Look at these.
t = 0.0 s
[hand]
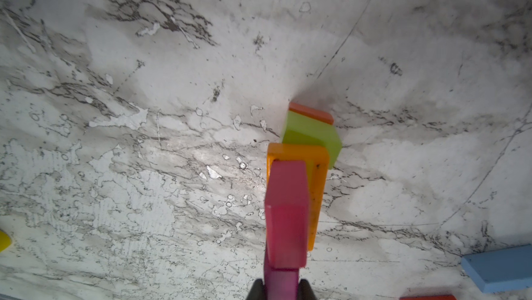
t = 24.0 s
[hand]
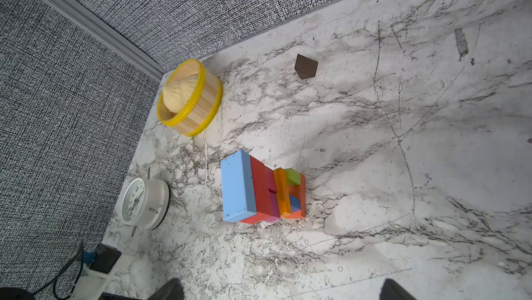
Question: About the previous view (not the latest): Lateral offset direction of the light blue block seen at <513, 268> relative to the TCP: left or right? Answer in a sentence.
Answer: The lateral correction needed for the light blue block seen at <513, 268> is to the right.

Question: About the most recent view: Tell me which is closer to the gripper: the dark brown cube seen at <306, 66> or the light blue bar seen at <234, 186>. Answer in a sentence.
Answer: Comparing the dark brown cube seen at <306, 66> with the light blue bar seen at <234, 186>, the fingertips are nearer to the light blue bar.

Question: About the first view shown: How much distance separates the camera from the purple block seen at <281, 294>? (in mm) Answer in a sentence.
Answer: The camera's distance to the purple block seen at <281, 294> comes out to 87 millimetres.

